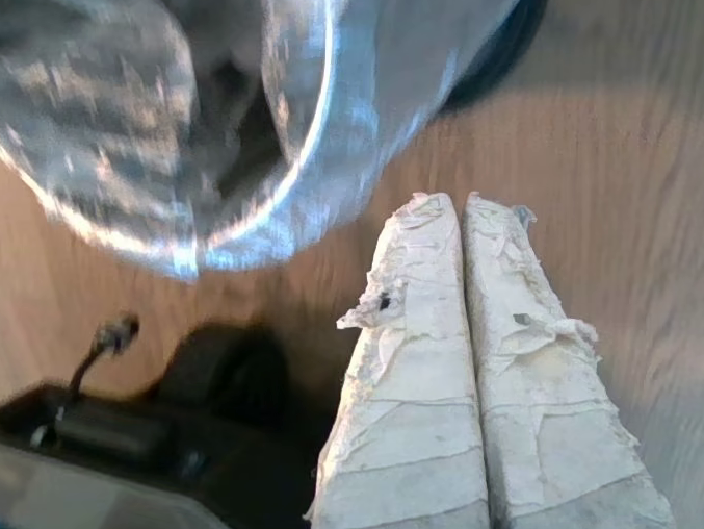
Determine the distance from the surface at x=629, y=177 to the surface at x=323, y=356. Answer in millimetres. Just about 353 millimetres.
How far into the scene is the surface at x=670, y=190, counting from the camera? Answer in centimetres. Estimated at 49 centimetres.
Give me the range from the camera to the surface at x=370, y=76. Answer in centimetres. Estimated at 25 centimetres.
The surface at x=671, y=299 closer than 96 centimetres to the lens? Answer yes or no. yes
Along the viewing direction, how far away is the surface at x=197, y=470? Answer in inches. The camera is 20 inches from the surface at x=197, y=470.
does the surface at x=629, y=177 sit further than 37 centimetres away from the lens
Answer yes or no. yes
